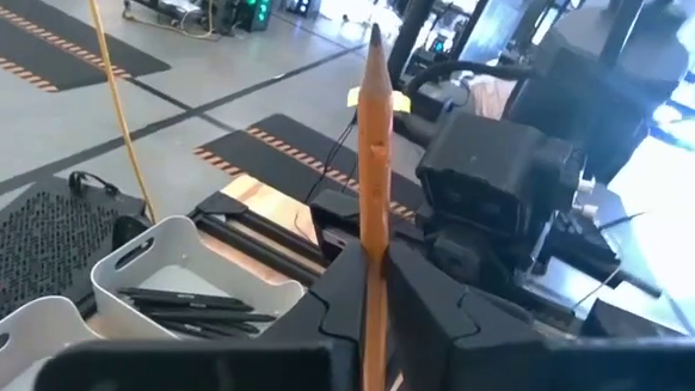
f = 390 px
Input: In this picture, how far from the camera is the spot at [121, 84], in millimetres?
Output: 2575 millimetres
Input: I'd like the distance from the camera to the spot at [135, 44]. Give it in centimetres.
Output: 318.2 centimetres
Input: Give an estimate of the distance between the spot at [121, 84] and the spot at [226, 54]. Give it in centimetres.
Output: 136.9 centimetres
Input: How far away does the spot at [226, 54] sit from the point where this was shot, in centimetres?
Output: 374.2 centimetres
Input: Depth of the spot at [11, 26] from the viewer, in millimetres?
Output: 2653 millimetres
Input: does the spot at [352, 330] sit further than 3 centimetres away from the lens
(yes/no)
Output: Yes
